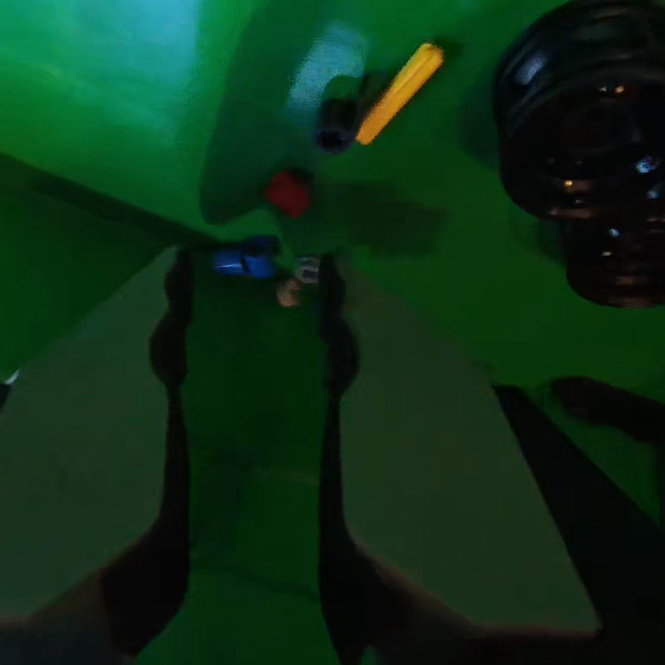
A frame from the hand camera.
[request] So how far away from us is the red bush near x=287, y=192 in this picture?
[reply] 0.137 m.
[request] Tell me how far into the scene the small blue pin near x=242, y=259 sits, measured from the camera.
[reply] 0.158 m.
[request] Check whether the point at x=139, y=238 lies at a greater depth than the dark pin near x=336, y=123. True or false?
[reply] True.
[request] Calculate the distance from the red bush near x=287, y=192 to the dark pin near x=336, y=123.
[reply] 0.023 m.
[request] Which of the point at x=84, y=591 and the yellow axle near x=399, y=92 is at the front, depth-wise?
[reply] The point at x=84, y=591.
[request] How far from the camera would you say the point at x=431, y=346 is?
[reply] 0.105 m.
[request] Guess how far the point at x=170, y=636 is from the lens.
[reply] 0.130 m.
